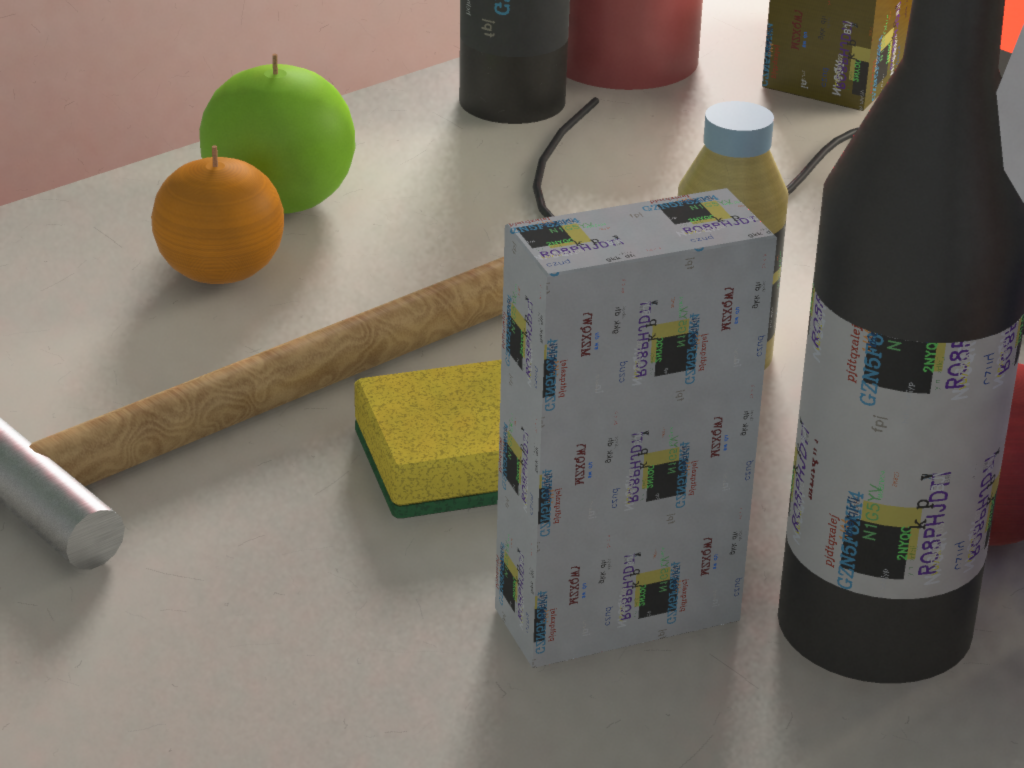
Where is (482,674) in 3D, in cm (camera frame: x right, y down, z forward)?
(-1.1, 11.0, 87.3)

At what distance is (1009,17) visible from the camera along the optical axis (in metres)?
3.139

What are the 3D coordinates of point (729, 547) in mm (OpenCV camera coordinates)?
(83, 62, 882)

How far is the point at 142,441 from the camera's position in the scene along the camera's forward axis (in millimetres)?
972

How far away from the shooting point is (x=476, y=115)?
1.285 metres

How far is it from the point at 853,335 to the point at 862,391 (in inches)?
0.84

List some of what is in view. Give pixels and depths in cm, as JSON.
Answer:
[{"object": "box", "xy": [629, 421], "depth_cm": 83.2}]

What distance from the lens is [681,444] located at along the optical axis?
847 millimetres

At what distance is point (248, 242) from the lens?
1.090 metres

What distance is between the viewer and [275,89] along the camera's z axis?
114.3 centimetres

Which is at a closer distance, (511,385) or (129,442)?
(511,385)

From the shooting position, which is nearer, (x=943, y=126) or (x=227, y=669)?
(x=943, y=126)

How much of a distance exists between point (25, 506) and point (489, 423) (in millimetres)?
194

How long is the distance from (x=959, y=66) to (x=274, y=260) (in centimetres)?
46.3

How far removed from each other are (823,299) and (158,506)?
0.305 m

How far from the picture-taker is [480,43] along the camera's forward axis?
49.63 inches

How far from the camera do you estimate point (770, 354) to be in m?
1.066

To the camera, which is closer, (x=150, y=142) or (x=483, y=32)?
(x=483, y=32)
